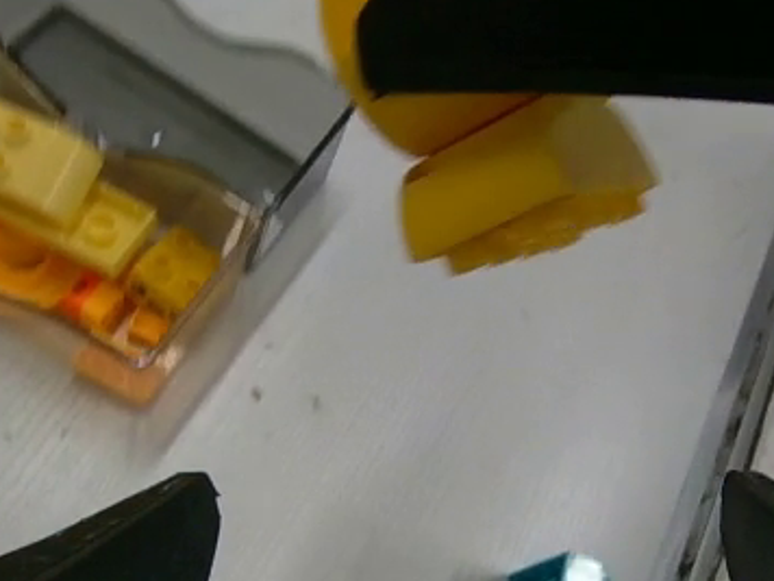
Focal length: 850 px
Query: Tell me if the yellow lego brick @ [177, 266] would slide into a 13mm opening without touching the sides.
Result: No
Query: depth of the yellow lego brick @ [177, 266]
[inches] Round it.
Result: 14in
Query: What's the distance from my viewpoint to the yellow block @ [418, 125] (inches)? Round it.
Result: 6in
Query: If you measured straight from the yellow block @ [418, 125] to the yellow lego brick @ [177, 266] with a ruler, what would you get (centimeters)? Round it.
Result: 23cm
